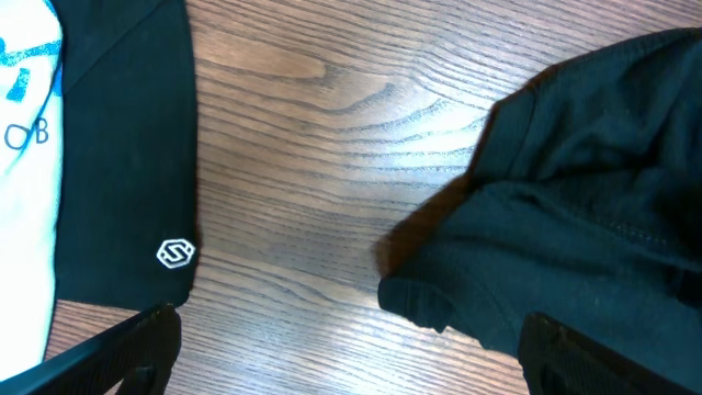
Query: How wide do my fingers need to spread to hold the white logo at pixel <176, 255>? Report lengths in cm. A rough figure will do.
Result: roughly 2 centimetres
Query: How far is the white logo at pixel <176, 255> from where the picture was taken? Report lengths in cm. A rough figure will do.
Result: roughly 20 centimetres
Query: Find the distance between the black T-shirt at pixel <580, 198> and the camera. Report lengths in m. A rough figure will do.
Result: roughly 0.19 metres
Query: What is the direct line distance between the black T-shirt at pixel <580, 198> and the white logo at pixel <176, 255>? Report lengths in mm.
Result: roughly 227 millimetres
